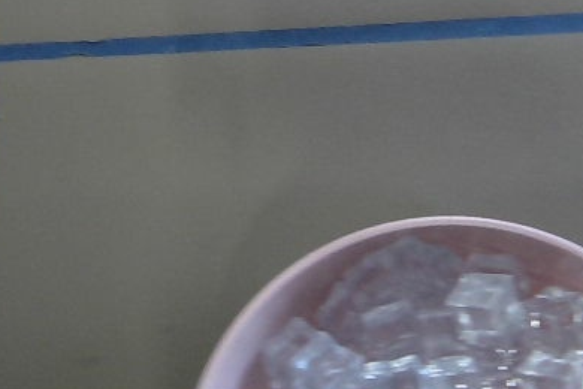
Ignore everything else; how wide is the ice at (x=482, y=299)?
0.9 inches.

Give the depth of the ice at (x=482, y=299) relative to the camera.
11.1 inches.

